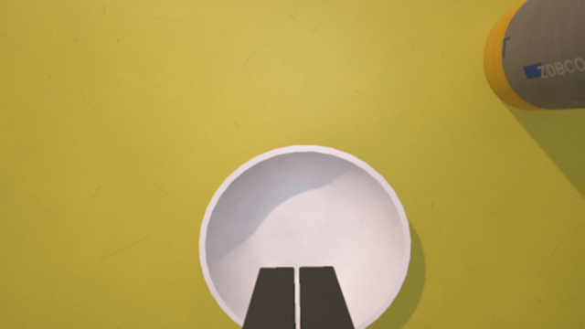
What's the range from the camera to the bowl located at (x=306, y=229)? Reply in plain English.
The range from the camera to the bowl is 17.8 centimetres.

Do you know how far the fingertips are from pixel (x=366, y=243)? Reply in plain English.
Distance from the claw tips to pixel (x=366, y=243) is estimated at 10.5 centimetres.

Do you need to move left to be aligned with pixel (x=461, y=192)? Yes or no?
No

